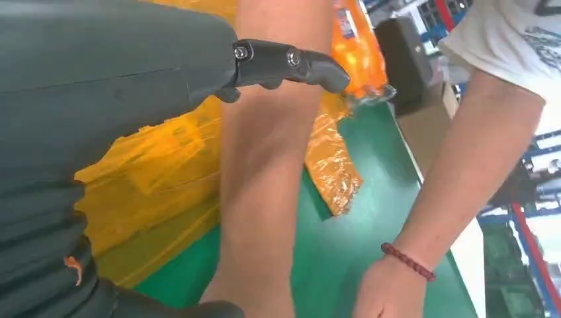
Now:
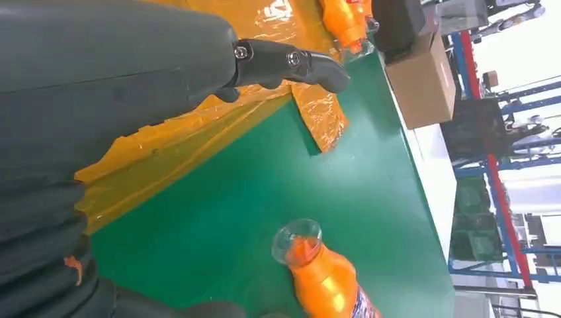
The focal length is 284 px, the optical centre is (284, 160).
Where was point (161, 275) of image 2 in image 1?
out of view
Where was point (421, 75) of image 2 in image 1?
[435, 126]
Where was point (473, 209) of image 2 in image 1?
[503, 260]
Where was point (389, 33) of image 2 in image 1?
[398, 85]
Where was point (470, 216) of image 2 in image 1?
[500, 270]
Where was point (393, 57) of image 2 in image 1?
[405, 108]
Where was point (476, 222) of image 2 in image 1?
[509, 277]
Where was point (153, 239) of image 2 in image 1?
out of view
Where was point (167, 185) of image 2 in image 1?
[151, 273]
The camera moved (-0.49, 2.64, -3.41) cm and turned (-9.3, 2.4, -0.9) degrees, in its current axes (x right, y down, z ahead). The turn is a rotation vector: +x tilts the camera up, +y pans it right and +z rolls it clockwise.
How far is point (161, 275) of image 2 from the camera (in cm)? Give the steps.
Same point in image 1: out of view, so can't triangulate
Estimated depth ≈ 22.9 cm
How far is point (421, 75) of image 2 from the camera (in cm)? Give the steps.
Same point in image 1: (435, 126)
Lens distortion: small
Corrected for the turn = (435, 126) rotated by (9.3, -2.4, 0.9) degrees = (425, 82)
Shift in y = 82 − 75 = 7 px, too small to triangulate
Estimated depth ≈ 74.3 cm
